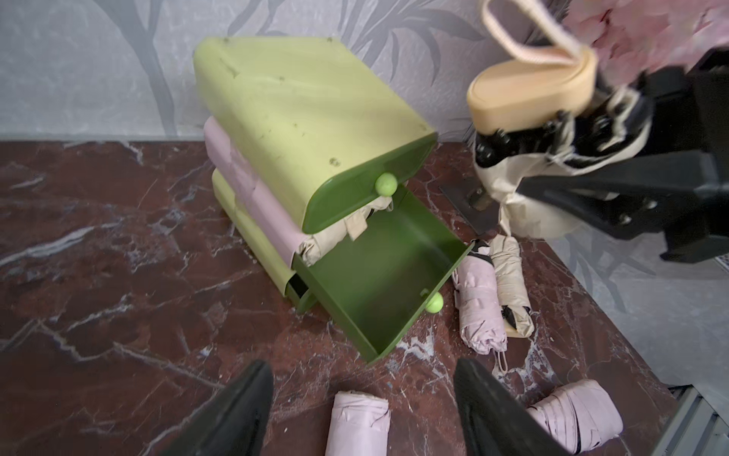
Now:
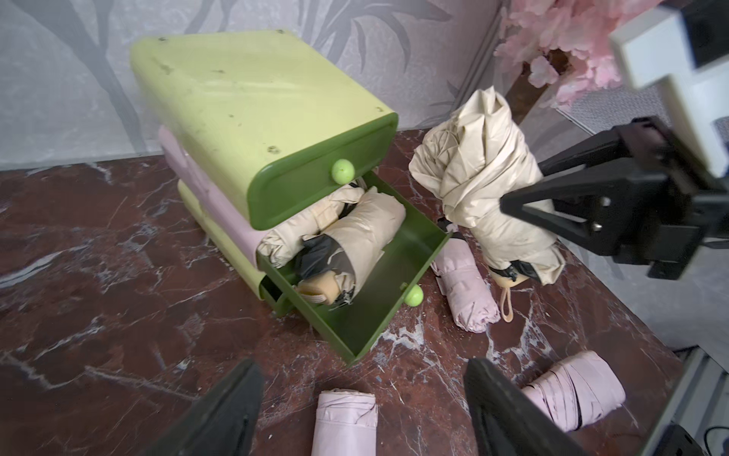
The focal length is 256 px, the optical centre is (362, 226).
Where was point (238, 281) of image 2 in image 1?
[261, 274]
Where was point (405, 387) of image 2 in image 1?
[414, 396]
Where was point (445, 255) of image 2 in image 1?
[460, 271]
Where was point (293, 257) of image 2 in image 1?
[322, 257]
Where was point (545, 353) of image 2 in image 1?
[548, 377]
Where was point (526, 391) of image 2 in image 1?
[530, 412]
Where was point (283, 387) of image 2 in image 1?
[300, 383]
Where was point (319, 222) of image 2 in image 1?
[348, 225]
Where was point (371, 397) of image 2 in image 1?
[385, 402]
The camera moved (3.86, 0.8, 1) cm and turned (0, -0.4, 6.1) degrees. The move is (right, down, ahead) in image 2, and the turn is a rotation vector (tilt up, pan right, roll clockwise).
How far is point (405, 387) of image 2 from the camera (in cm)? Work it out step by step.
Same point in image 1: (414, 396)
Lens distortion: small, but non-square pixels can throw off triangulation
Depth ≈ 33.1 cm
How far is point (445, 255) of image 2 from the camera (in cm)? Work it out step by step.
Same point in image 1: (460, 271)
Lens distortion: small
With the camera's turn undone = (460, 271) rotated by (0, 0.4, -6.1) degrees = (466, 260)
Parallax in x = 466 − 445 = 21 px
Pixels from centre = 466 − 362 = 104 px
Depth = (focal length × move right − pixels from centre × move ahead) / parallax = (256 × 3.86 − 104 × 1) / 21 = (988.16 − 104) / 21 = 884.16 / 21 = 42.1 cm
